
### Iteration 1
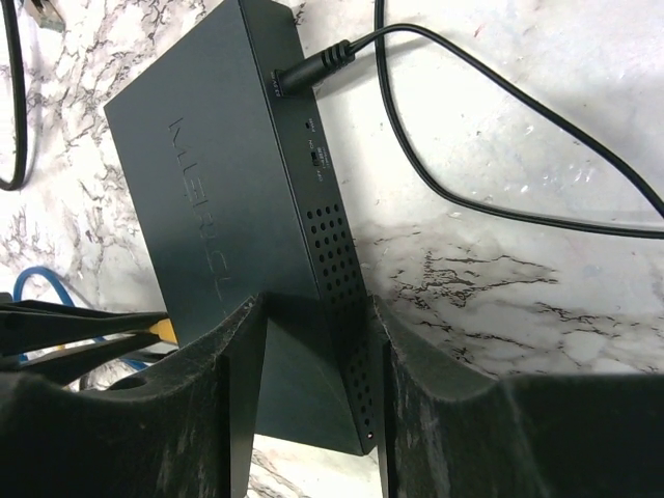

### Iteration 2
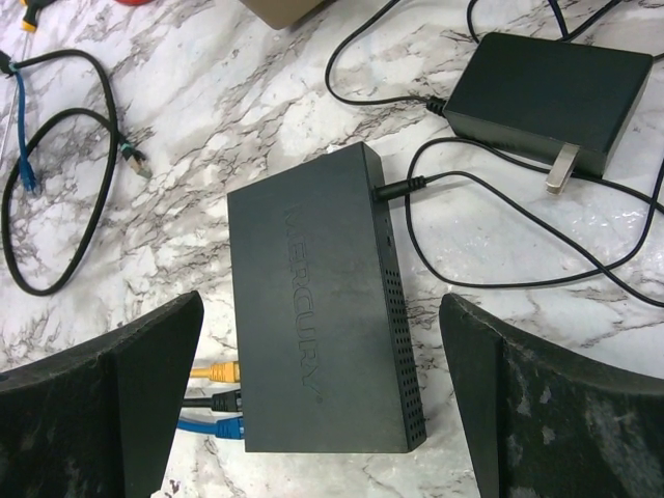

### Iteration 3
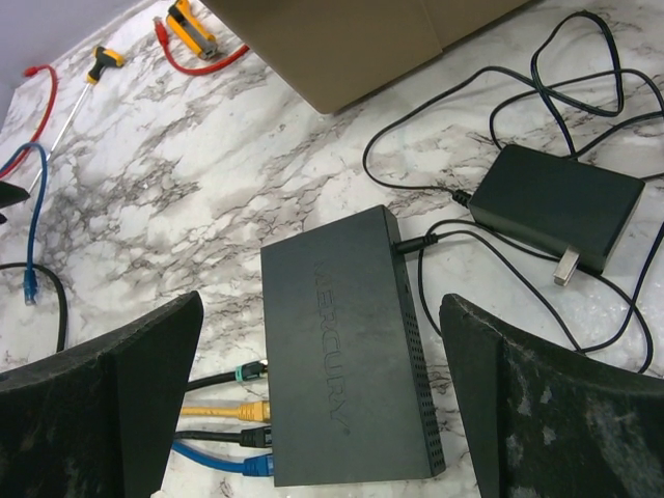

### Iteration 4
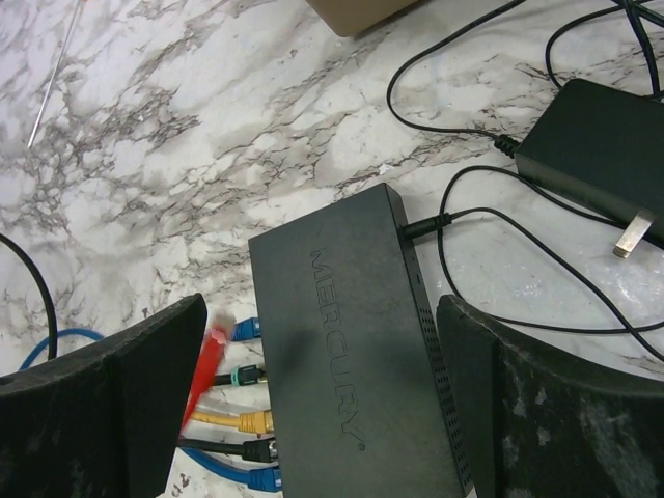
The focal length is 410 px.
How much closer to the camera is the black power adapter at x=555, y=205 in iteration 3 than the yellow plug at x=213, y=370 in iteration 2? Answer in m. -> 0.056 m
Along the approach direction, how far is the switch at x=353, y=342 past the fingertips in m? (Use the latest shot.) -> 0.022 m
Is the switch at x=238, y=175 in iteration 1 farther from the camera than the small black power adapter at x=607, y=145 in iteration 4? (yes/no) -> no
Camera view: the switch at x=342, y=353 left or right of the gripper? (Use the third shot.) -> right
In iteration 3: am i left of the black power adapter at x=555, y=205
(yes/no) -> yes
